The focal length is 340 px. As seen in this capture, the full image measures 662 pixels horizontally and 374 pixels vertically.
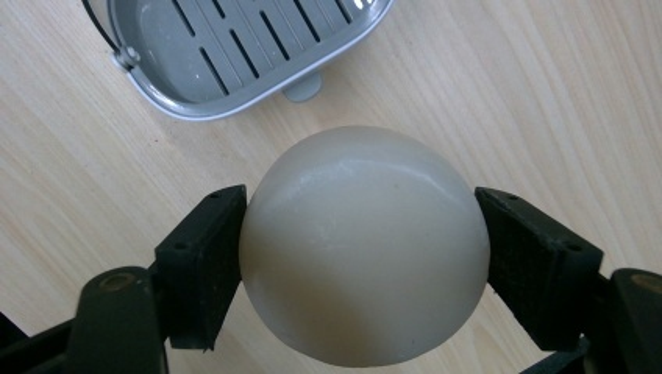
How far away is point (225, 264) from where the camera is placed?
0.079 m

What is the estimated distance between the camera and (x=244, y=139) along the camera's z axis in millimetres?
203

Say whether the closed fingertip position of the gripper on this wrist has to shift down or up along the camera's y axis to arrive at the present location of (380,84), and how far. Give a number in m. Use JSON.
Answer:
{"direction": "up", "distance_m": 0.067}

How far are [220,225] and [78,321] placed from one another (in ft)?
0.099

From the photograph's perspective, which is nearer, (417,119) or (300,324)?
(300,324)

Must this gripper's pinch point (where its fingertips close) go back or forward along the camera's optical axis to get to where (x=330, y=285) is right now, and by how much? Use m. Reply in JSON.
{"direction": "back", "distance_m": 0.035}

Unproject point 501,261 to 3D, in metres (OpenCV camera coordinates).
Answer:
(0.043, 0.018, 0.084)

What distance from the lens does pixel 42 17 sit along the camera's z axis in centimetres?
18.4

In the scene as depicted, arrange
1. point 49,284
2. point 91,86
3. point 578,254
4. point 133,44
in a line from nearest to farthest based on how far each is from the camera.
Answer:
point 578,254, point 133,44, point 91,86, point 49,284

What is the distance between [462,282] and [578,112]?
19.8 centimetres

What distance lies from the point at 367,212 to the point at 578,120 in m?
0.212

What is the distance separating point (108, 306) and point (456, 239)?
0.228 feet

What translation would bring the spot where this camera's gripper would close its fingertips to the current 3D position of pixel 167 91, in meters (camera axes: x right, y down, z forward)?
(-0.085, -0.052, 0.047)

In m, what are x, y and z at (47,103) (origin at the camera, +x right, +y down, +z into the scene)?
(-0.162, -0.048, 0.193)

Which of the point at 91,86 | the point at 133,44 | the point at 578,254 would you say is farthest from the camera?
the point at 91,86

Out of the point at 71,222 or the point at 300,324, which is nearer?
the point at 300,324

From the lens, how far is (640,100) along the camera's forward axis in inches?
8.47

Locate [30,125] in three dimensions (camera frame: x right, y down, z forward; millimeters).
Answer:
(-174, -36, 195)

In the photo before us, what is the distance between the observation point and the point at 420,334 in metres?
0.079

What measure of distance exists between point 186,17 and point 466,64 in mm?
156

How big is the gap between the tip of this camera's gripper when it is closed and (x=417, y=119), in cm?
11.5

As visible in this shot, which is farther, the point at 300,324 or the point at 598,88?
the point at 598,88

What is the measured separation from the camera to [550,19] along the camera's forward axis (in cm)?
20.0

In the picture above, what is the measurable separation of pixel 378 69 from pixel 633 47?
0.520ft

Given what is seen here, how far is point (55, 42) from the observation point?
18.7cm

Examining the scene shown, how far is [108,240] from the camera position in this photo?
0.695 feet

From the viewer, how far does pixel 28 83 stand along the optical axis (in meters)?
0.191
